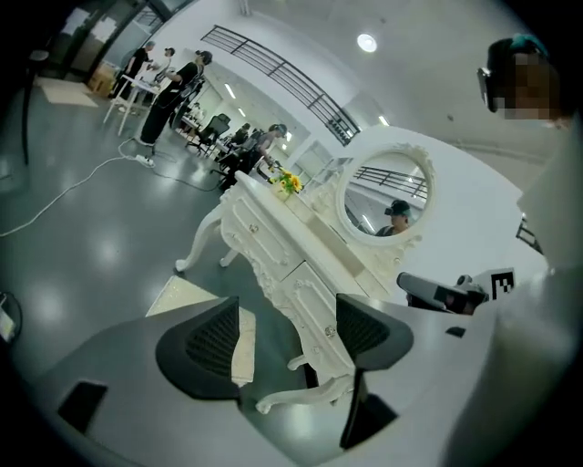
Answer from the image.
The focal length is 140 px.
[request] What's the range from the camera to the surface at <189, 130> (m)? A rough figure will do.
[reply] 2.84 meters
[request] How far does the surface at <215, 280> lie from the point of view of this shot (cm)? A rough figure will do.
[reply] 94 centimeters
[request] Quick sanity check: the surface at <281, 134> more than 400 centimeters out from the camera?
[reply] no
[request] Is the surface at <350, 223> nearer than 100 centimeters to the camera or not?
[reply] yes
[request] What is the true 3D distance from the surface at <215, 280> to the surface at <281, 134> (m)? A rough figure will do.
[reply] 2.12 meters
